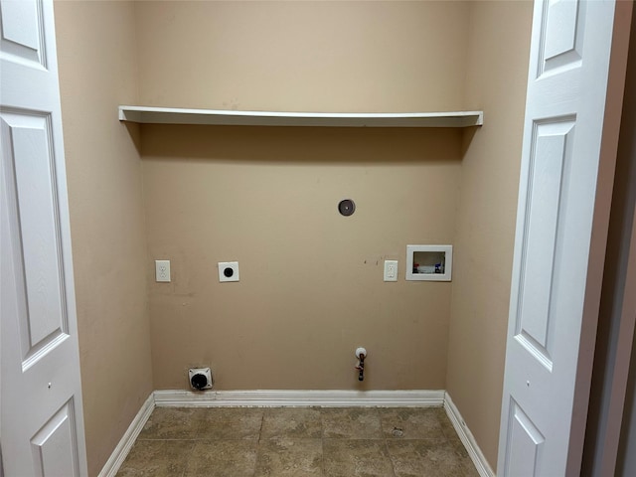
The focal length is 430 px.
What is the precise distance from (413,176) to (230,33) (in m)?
1.20

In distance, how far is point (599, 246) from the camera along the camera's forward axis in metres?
0.85

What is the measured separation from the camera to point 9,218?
3.29ft

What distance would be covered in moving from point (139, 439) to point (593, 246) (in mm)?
2241

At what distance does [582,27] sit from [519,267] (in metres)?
0.61

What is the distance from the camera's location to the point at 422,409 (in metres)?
2.48

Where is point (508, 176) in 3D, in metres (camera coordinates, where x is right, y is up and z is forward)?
(0.77, 0.25, 1.72)

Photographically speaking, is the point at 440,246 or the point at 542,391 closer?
the point at 542,391

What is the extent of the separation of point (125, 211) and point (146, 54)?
2.63 ft

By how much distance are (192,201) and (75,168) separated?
2.41 ft

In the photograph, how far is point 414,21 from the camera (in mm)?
2146

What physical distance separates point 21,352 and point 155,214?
4.37 ft

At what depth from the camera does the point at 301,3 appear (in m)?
2.12

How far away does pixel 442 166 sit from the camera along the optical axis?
90.3 inches

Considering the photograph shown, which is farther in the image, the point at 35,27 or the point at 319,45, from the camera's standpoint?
the point at 319,45

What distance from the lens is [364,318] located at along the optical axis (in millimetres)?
2432

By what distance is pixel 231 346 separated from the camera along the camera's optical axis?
8.00 feet

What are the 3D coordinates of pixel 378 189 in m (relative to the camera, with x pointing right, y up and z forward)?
(0.33, 0.27, 2.31)

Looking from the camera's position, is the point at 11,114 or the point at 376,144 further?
the point at 376,144

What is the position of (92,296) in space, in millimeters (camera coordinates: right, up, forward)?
(-921, -238, 1744)

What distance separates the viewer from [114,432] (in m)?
1.97
